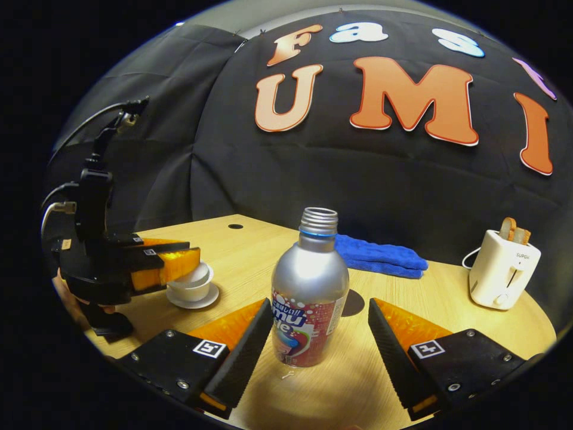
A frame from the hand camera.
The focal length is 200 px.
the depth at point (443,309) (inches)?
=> 8.6 inches
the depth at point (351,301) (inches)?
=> 11.3 inches
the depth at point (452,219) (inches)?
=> 13.4 inches
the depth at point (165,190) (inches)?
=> 30.7 inches
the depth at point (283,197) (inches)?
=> 24.8 inches
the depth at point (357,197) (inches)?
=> 19.4 inches
